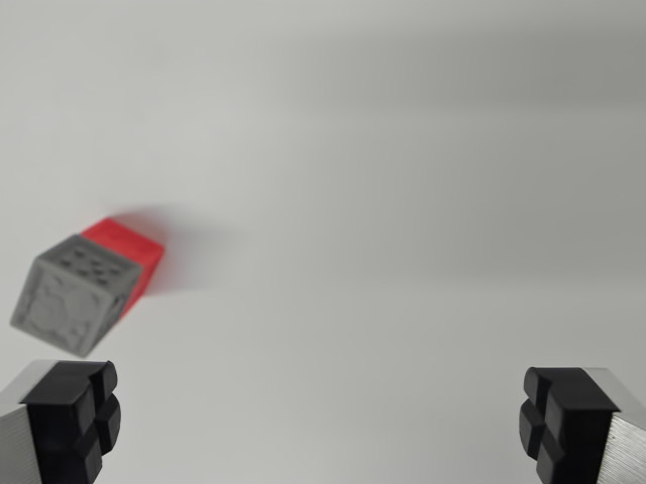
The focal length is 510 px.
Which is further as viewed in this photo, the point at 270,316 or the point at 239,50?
the point at 270,316

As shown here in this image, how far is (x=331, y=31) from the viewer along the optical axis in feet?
1.259

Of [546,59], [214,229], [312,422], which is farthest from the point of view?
[312,422]

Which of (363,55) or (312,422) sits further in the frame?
(312,422)

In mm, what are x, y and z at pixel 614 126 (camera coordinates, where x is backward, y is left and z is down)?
(-399, -219, -91)

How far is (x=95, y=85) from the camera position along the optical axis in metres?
0.399

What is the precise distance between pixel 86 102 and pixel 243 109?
0.123 m

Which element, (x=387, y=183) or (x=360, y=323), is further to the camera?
(x=360, y=323)

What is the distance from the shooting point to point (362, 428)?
48.4 centimetres

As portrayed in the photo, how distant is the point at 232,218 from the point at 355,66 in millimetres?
157

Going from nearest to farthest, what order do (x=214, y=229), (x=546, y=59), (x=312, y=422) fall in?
(x=546, y=59)
(x=214, y=229)
(x=312, y=422)

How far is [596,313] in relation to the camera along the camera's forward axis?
0.445 meters

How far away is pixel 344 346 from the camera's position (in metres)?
0.460

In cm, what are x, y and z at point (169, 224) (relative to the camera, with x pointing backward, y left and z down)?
(-43.0, 13.6, -1.6)

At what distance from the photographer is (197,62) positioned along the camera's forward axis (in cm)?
39.2

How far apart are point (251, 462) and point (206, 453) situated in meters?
0.045

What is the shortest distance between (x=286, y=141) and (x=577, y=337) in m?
0.304

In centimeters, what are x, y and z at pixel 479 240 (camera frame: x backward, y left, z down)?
(-42.8, -12.4, -0.3)

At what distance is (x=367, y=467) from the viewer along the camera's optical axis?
497 millimetres

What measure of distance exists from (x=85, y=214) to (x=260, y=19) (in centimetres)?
21.4

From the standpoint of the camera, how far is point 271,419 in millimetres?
484

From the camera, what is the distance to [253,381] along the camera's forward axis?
47.3 cm

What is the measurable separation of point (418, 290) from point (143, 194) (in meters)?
0.245
